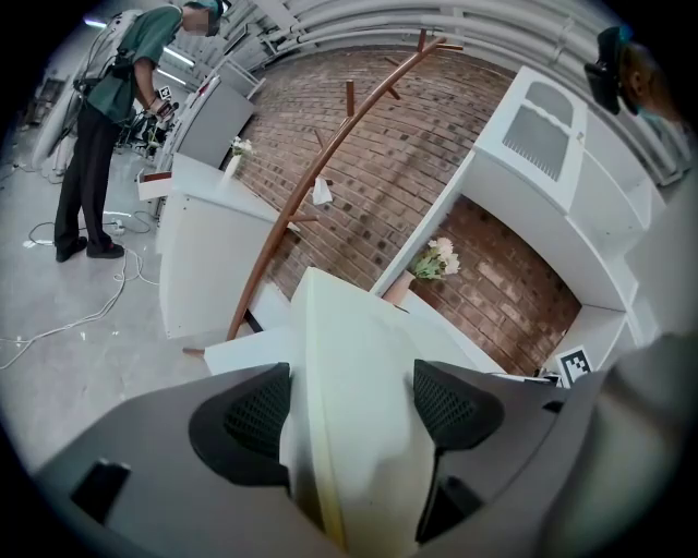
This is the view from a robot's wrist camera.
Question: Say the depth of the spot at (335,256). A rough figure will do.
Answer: It's 81 centimeters away.

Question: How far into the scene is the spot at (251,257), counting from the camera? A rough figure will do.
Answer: The depth is 71 centimeters.

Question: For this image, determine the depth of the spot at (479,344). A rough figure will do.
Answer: Depth: 56 centimeters.

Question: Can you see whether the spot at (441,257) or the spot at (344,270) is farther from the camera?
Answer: That's the spot at (344,270).

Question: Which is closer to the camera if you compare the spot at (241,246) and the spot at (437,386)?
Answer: It's the spot at (437,386).

